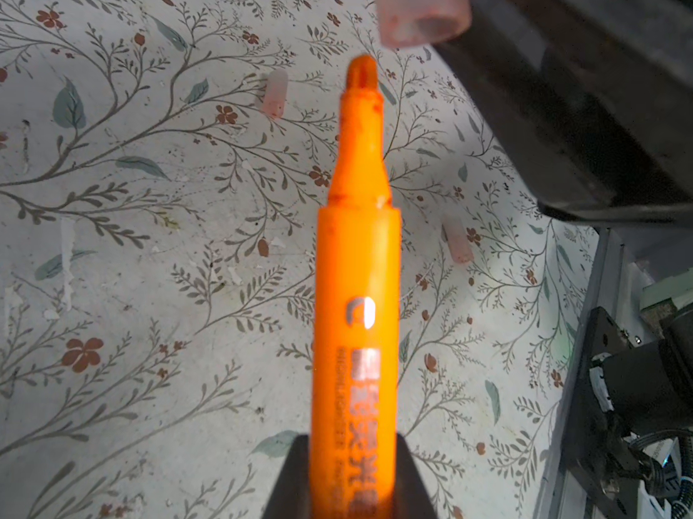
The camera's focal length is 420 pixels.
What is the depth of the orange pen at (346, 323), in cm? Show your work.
True size ~ 1.4 cm
Edges: (315, 323), (398, 325)
Size in pixels = sqrt((398 - 315)**2 + (325 - 323)**2) = 83 px
Distance = focal length * true size / size in pixels = 420 * 1.4 / 83 = 7.1 cm
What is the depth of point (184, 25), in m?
0.300
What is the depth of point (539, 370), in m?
0.344
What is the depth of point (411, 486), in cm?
7.1
